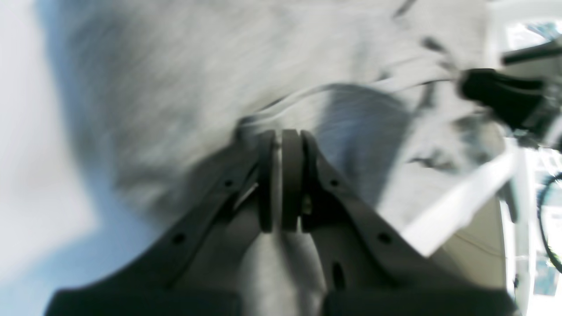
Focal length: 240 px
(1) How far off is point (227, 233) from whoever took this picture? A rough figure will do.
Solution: About 8 centimeters
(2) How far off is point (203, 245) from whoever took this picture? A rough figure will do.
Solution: About 6 centimeters
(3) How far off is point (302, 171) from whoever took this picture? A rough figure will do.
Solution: About 10 centimeters
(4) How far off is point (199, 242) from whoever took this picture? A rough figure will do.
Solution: About 6 centimeters
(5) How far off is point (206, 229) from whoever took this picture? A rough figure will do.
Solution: About 6 centimeters
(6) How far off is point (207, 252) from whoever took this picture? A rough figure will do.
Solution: About 6 centimeters
